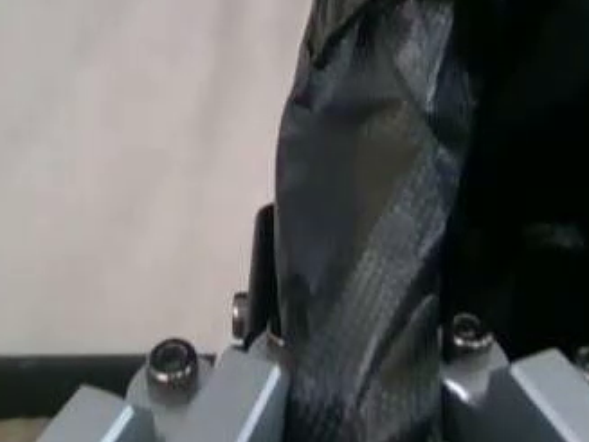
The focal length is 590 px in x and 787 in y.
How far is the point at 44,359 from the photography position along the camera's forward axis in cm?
49.7

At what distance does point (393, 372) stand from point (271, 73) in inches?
14.98

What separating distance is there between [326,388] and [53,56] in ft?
1.124

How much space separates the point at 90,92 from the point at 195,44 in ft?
0.253

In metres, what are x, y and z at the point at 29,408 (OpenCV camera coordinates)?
(-0.230, 0.122, 0.508)

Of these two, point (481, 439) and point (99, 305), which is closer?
point (481, 439)

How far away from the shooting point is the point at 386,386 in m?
0.089

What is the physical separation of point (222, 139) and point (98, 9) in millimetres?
127

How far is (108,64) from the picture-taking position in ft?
1.296

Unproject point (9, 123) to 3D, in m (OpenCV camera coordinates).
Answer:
(-0.190, -0.049, 0.385)

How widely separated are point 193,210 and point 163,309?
8.4 centimetres

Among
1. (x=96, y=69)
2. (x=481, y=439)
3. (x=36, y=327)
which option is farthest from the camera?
(x=36, y=327)

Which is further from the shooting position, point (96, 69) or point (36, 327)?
point (36, 327)

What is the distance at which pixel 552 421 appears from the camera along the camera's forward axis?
7.5 centimetres

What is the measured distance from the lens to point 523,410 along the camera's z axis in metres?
0.081

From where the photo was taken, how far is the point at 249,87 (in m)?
0.453

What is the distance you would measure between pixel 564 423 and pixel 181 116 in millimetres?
392

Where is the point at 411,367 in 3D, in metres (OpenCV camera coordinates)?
(0.018, 0.017, 0.091)

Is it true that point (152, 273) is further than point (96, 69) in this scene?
Yes

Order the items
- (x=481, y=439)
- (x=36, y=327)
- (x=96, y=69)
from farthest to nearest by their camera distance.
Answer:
(x=36, y=327)
(x=96, y=69)
(x=481, y=439)

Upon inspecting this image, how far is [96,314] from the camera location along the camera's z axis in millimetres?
498

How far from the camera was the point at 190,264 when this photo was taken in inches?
20.27

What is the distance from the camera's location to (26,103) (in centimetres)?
38.3
